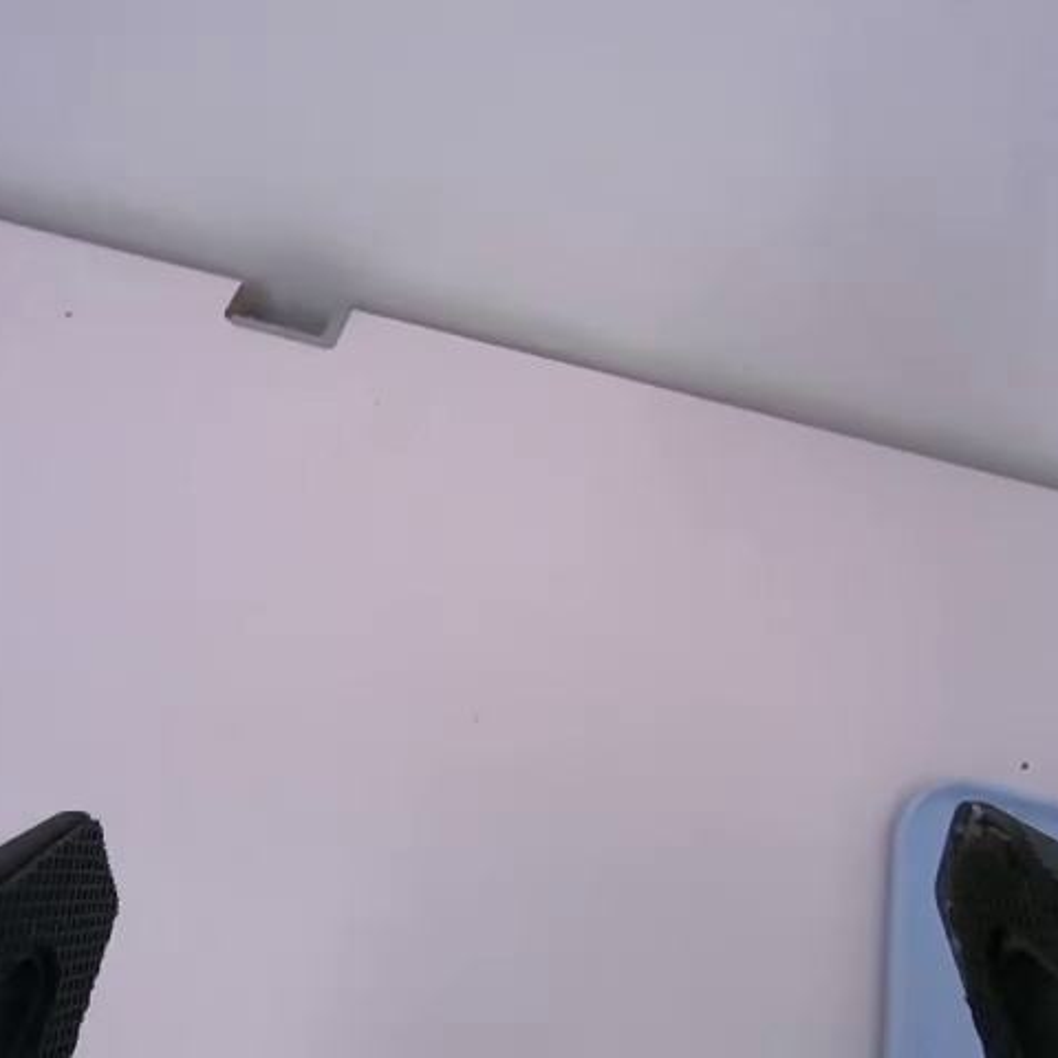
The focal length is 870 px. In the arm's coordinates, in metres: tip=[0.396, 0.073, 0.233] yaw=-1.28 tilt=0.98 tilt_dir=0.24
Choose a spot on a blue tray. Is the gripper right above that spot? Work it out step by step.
Blue tray: at (926, 1015)
Where the gripper would land: (465, 986)
Offset right in the picture ≈ 0.182 m
Offset up in the picture ≈ -0.011 m
Picture right, in the arm's axes = (cos(yaw), sin(yaw)) = (cos(-1.28), sin(-1.28)) = (0.287, -0.958)
Picture up, in the arm's axes = (-sin(yaw), cos(yaw)) = (0.958, 0.287)
Move = offset right × picture right + offset up × picture up = 0.182 × (0.287, -0.958) + (-0.011) × (0.958, 0.287) = (0.042, -0.178) m
New position = tip + move = (0.396, 0.073) + (0.042, -0.178) = (0.438, -0.105) m
Length of the move = √(0.042² + (-0.178)²) = 0.183 m
Lined up (within 0.02 m)? 0.183 ≥ 0.02, so no
